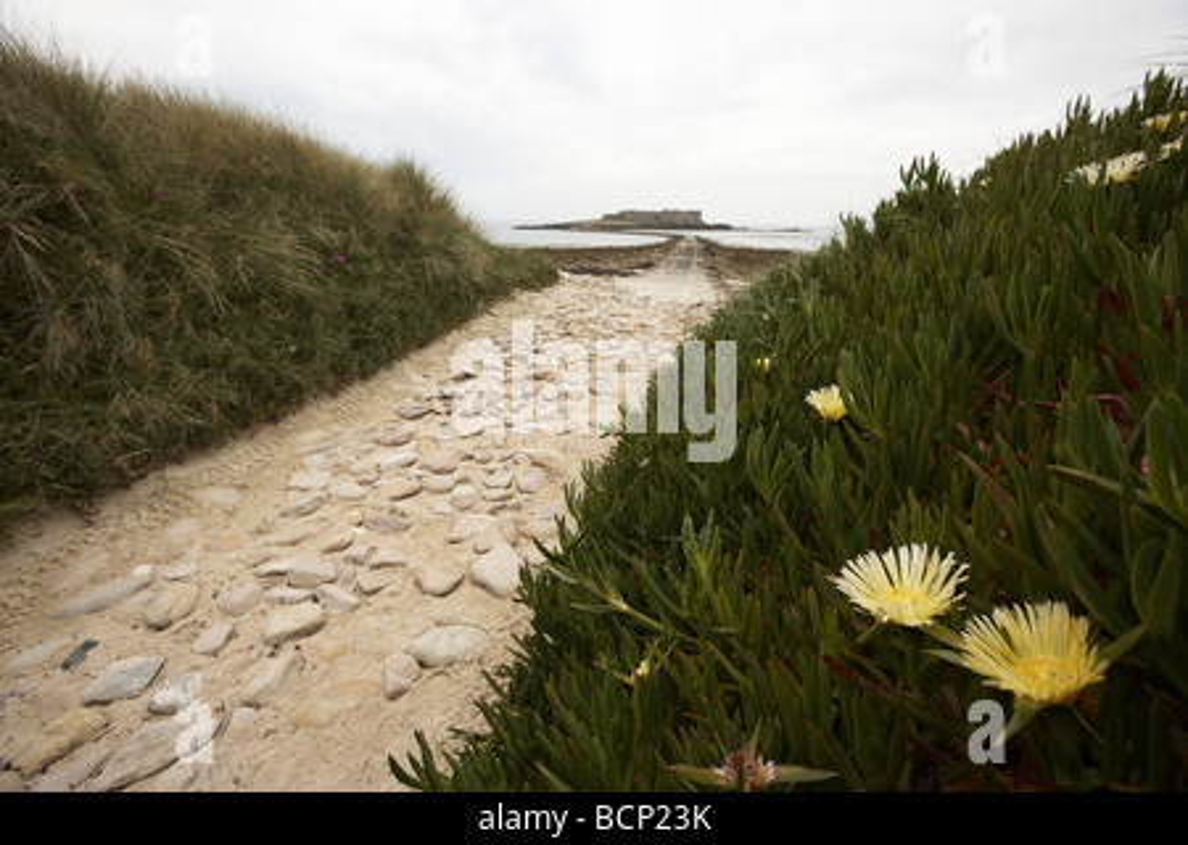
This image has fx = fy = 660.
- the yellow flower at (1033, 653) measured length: 85 millimetres
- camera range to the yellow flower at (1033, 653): 387 millimetres
